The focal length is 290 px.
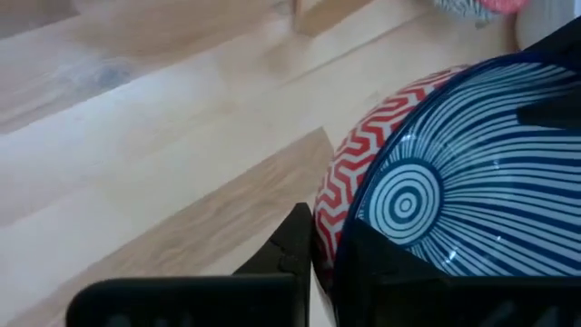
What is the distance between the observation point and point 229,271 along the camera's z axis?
0.771ft

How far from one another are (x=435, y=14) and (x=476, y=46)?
0.09 meters

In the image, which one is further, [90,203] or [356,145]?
[90,203]

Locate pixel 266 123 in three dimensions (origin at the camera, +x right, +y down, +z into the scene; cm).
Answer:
(-2.2, -3.5, 24.2)

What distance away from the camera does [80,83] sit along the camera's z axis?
0.18 m

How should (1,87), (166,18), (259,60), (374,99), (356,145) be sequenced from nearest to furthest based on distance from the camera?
(356,145)
(1,87)
(166,18)
(259,60)
(374,99)

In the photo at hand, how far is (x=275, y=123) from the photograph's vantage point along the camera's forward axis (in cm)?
24.6

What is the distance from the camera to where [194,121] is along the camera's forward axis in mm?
215

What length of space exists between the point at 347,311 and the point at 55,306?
0.657ft

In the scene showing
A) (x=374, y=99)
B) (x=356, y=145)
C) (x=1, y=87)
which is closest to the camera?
(x=356, y=145)

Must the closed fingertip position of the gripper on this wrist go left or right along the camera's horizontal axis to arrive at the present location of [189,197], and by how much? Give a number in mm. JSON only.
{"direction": "left", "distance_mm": 87}

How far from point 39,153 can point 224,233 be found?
0.13 metres

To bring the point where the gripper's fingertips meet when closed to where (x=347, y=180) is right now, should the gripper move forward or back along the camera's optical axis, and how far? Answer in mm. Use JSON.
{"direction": "back", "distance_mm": 21}

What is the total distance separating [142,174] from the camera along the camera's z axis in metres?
0.20

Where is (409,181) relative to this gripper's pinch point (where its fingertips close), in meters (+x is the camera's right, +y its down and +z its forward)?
(0.041, -0.013, 0.020)

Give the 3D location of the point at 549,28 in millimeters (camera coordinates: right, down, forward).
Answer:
(263, -141, 299)

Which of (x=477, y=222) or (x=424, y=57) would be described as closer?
(x=477, y=222)

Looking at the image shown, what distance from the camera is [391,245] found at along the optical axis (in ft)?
0.23

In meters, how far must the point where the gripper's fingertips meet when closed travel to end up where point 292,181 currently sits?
0.15

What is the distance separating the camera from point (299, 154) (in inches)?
10.16

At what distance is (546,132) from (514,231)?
4.7 cm

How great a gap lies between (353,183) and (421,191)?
0.06m

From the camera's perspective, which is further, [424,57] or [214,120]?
[424,57]

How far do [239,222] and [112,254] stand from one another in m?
0.09

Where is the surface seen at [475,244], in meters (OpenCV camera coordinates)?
(0.087, 0.038, 0.140)

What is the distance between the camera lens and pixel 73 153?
18.1 cm

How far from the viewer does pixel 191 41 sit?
21.0 cm
